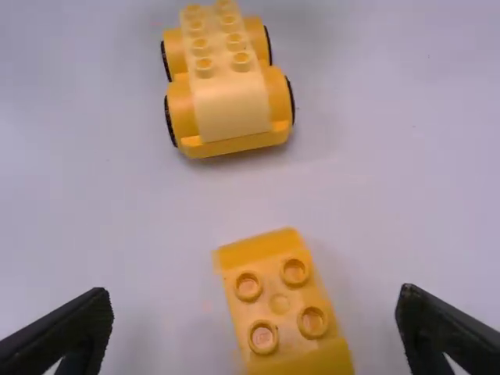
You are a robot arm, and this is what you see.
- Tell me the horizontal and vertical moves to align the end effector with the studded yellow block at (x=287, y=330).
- 1.0 cm right / 0.4 cm down
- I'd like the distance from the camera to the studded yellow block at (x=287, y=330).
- 9.1 cm
